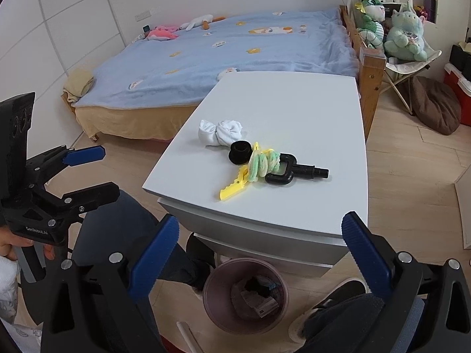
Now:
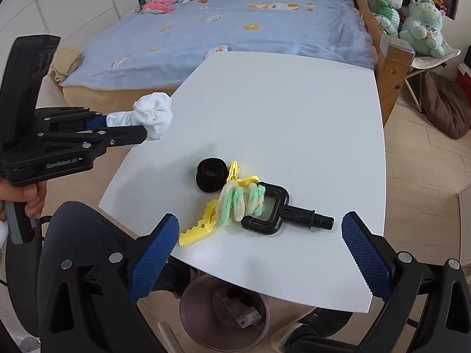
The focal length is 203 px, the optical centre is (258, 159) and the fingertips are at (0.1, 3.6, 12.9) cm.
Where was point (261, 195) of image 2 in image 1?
[278, 157]
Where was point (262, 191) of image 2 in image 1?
[278, 155]
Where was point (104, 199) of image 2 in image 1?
[148, 180]
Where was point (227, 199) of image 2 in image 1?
[255, 160]
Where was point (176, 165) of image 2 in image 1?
[210, 150]
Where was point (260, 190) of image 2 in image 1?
[277, 154]
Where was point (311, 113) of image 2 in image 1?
[307, 110]
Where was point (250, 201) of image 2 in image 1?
[271, 160]
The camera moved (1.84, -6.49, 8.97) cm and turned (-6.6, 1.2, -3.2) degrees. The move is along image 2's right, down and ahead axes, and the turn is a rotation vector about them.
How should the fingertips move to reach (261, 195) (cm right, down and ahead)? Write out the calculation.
Same point in image 1: (278, 157)
Lens distortion: small
Without the rotation = (278, 157) rotated by (6.6, -1.2, 3.2) degrees = (275, 135)
Parallax in y = 135 - 195 = -60 px
Pixels from centre = 135 - 159 = -24 px
Depth = (focal length * move down - pixels from centre * move ahead) / parallax = (203 * (-6.49) - (-24) * 8.97) / (-60) = (-1317.47 - (-215.28)) / (-60) = -1102.19 / (-60) = 18.4 cm
Right of the camera = (x - centre x) * depth / focal length = (261 - 258) * 18.4 / 203 = 0.3 cm
Down from the camera = (y - centre y) * depth / focal length = (195 - 159) * 18.4 / 203 = 3.3 cm
From the fingertips = (right, down, depth) - fingertips = (0.3, 3.3, 18.4) - (0.1, 3.6, 12.9) = (0.2, -0.3, 5.5) cm
Would the fingertips close on that exact spot? no
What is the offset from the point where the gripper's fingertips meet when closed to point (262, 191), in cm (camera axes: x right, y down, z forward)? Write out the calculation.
Same point in image 1: (278, 155)
Lens distortion: small
Without the rotation = (278, 155) rotated by (6.6, -1.2, 3.2) degrees = (275, 133)
Parallax in y = 133 - 191 = -58 px
Pixels from centre = 133 - 159 = -26 px
Depth = (focal length * move down - pixels from centre * move ahead) / parallax = (203 * (-6.49) - (-26) * 8.97) / (-58) = (-1317.47 - (-233.22)) / (-58) = -1084.25 / (-58) = 18.7 cm
Right of the camera = (x - centre x) * depth / focal length = (262 - 258) * 18.7 / 203 = 0.4 cm
Down from the camera = (y - centre y) * depth / focal length = (191 - 159) * 18.7 / 203 = 2.9 cm
From the fingertips = (right, down, depth) - fingertips = (0.4, 2.9, 18.7) - (0.1, 3.6, 12.9) = (0.3, -0.7, 5.8) cm
Would the fingertips close on that exact spot? no
